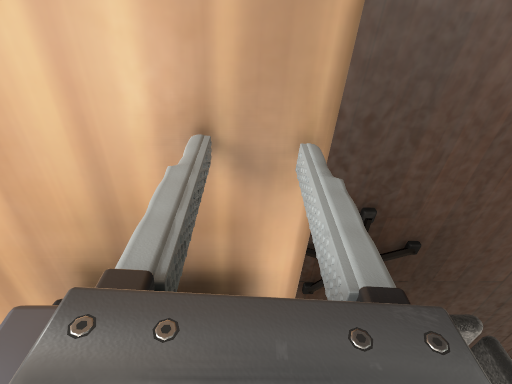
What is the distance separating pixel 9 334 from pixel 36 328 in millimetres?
12

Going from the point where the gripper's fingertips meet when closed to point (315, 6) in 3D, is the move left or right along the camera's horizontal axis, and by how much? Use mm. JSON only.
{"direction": "right", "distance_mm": 27}

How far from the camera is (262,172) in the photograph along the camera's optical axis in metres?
0.186

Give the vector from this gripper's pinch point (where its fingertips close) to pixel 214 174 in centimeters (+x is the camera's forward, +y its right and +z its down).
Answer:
(1.9, -2.5, 1.1)

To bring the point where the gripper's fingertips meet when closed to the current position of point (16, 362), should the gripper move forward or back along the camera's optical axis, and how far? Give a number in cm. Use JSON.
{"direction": "back", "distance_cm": 2.4}

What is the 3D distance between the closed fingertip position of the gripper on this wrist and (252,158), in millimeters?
13

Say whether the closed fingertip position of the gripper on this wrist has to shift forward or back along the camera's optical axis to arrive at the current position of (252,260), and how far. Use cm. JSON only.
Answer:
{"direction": "forward", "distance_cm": 7.0}

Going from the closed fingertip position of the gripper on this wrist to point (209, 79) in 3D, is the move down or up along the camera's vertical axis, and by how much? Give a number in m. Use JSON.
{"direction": "up", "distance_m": 0.035}

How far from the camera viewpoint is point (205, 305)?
0.198ft

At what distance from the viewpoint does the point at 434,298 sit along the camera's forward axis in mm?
1658

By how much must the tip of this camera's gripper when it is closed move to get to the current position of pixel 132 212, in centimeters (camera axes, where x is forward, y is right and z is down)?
(3.5, -8.3, 3.6)

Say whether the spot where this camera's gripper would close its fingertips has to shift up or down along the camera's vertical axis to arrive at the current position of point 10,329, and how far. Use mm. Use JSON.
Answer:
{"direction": "down", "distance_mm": 94}

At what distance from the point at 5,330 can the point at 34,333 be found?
0.015 metres

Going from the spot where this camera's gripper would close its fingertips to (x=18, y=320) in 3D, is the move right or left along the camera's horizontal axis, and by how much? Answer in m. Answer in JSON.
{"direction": "left", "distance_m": 0.126}

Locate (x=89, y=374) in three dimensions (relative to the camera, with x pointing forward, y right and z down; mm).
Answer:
(48, -27, 29)

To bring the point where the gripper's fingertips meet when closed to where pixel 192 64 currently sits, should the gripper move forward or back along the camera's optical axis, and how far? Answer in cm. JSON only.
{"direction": "back", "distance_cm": 2.1}

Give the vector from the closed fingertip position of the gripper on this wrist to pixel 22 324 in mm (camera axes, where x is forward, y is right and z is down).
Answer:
(-10, -123, 92)

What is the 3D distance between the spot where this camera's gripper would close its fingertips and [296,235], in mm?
83

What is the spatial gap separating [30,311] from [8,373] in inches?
1.26

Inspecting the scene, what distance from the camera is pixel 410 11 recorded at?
800mm
